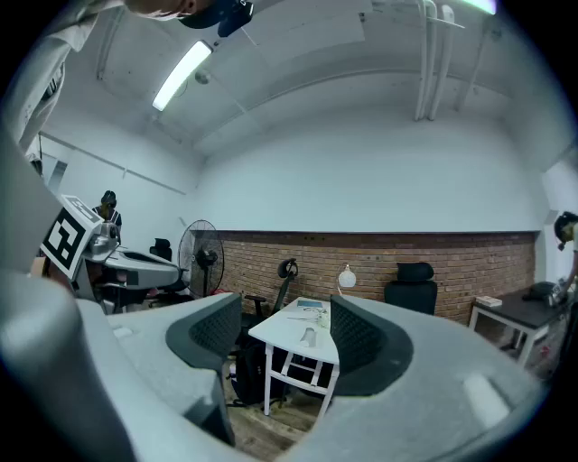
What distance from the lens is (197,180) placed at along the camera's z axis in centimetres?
258.0

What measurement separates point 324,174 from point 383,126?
3.017 feet

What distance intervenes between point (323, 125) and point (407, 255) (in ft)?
5.71

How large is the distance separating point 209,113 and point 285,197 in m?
1.95

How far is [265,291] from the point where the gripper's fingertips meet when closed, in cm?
161.8

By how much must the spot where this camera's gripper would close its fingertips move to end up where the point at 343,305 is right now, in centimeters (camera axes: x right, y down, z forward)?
(4.1, -0.6, -3.2)

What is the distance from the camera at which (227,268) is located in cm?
189.5

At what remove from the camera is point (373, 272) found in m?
1.10

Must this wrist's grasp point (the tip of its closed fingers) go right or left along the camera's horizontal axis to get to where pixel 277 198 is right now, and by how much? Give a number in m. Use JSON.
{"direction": "left", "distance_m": 0.110}

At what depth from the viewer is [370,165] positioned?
1.15 metres

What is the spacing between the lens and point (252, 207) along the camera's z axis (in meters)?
1.70

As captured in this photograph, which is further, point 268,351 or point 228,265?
point 228,265

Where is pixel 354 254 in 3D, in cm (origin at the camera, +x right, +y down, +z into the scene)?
(62.9, 24.9, 120.5)

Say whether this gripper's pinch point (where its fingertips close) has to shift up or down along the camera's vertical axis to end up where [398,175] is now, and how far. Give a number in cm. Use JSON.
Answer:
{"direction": "up", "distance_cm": 54.5}

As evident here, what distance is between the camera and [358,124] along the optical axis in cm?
126.7

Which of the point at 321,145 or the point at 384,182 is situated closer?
the point at 384,182

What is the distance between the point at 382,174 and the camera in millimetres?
1087

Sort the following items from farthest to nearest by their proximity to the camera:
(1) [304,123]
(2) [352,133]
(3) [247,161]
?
(3) [247,161], (1) [304,123], (2) [352,133]

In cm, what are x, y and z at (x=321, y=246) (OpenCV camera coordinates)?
(34.7, 18.6, 136.1)

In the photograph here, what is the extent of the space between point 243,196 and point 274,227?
719 mm

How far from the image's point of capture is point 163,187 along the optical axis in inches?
77.08

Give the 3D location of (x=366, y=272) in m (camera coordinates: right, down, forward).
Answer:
(0.718, 0.400, 1.125)

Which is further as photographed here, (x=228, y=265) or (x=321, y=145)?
(x=228, y=265)

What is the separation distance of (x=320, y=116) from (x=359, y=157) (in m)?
0.90

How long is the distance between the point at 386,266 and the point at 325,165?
117.2 cm

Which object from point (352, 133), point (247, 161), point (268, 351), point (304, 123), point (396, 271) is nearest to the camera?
point (268, 351)

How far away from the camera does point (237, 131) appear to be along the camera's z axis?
1.98 meters
